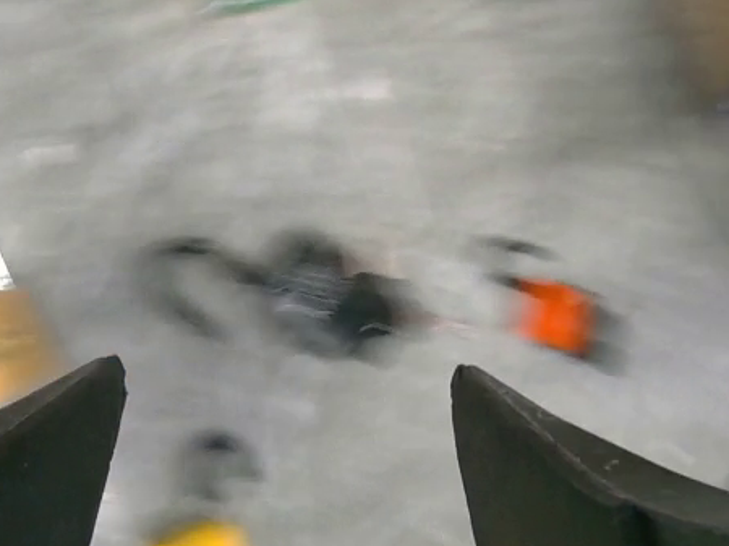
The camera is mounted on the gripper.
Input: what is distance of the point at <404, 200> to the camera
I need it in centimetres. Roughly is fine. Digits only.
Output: 41
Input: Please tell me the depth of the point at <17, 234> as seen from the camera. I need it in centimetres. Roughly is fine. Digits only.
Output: 29
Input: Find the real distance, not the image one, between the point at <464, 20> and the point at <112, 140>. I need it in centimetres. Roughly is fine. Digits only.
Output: 26
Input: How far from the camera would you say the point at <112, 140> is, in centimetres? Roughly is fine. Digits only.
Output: 32
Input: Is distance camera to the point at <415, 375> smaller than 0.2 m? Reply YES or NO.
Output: NO
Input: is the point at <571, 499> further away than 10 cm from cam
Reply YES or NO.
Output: NO
